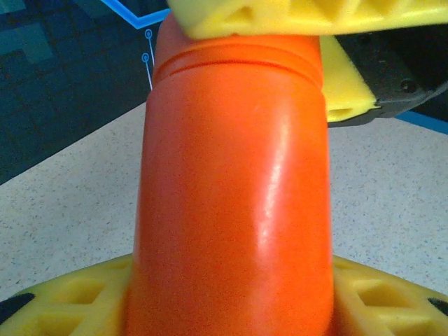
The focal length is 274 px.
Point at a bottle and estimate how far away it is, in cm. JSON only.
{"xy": [231, 197], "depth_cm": 5.6}
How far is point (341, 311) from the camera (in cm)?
6.0
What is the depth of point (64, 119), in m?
0.44
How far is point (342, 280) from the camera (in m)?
0.07
